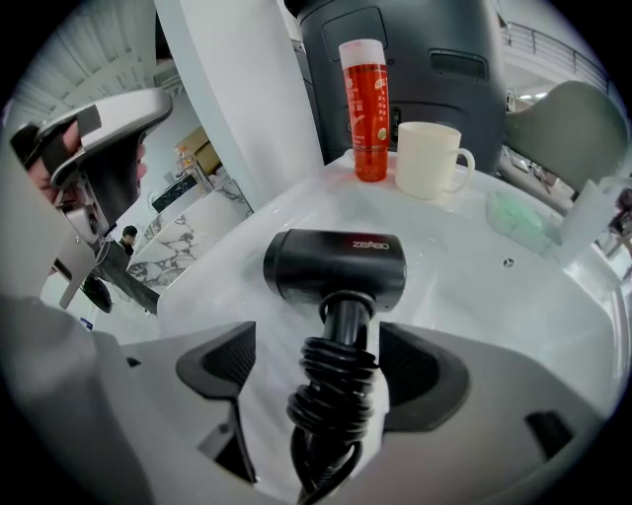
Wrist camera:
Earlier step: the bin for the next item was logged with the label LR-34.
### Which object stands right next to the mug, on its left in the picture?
A red bottle

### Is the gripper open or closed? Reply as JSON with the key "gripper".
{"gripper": "open"}

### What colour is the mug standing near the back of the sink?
The mug is cream or off-white.

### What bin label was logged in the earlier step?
The bin label logged was LR-34.

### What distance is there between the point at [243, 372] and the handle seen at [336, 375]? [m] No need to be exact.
0.06 metres

